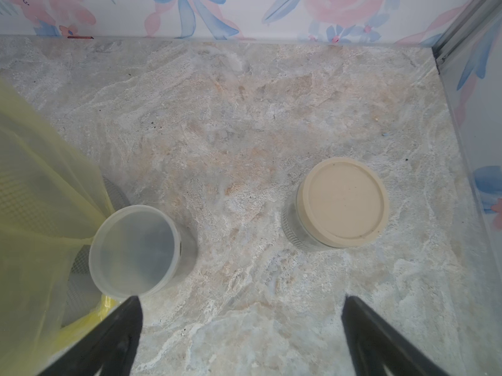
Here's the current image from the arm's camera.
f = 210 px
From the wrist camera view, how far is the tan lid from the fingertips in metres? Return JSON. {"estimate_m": 0.140}
